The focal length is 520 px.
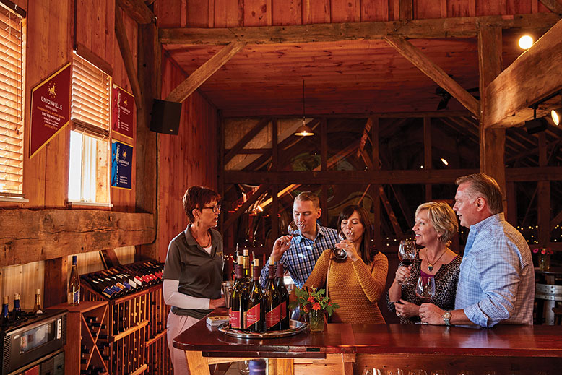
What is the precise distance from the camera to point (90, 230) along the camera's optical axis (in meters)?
3.88

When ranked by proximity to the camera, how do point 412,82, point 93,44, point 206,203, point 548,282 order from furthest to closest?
point 412,82 > point 548,282 > point 93,44 > point 206,203

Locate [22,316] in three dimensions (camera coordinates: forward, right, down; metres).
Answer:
(2.83, -1.41, 0.71)

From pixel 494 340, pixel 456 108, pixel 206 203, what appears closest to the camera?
pixel 494 340

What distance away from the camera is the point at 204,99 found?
26.5 feet

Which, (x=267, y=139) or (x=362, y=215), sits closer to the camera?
(x=362, y=215)

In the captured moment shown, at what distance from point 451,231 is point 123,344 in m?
2.69

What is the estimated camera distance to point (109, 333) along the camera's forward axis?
149 inches

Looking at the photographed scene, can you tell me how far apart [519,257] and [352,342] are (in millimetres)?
902

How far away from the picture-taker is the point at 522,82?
4348mm

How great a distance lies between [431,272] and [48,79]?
272cm

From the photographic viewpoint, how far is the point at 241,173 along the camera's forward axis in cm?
913

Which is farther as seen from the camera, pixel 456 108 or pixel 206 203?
pixel 456 108

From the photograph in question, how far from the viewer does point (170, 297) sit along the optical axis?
3160 millimetres

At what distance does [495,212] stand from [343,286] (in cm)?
104

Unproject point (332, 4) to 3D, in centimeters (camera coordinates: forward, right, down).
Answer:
(544, 54, -192)

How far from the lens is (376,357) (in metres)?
2.44

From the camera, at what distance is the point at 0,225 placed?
2797 millimetres

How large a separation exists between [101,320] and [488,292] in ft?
8.56

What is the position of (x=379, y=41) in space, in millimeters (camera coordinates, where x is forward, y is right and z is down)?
(5637, 1072, -1587)

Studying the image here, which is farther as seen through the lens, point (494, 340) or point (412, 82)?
point (412, 82)

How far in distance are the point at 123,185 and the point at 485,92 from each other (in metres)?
3.68

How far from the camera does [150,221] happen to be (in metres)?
5.20
